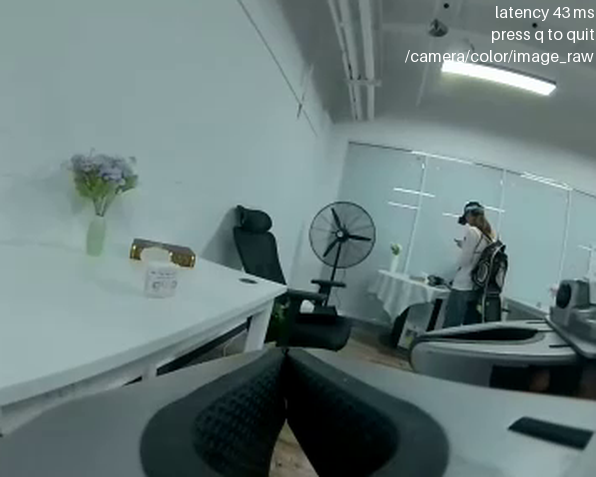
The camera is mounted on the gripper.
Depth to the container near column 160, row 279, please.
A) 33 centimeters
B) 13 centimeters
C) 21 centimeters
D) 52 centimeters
D
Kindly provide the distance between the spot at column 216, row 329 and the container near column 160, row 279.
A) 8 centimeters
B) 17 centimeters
B
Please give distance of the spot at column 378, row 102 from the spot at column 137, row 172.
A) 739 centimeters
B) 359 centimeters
B
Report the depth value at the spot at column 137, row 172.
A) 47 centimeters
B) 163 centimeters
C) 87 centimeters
C
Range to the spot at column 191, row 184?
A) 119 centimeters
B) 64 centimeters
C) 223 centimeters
A
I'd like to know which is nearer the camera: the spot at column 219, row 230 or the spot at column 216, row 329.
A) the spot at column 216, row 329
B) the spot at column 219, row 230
A
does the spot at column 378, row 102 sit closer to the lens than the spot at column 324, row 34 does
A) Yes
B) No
B
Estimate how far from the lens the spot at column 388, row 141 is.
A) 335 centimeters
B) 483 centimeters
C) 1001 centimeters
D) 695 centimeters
A
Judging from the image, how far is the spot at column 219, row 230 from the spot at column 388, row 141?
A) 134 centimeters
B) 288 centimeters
B
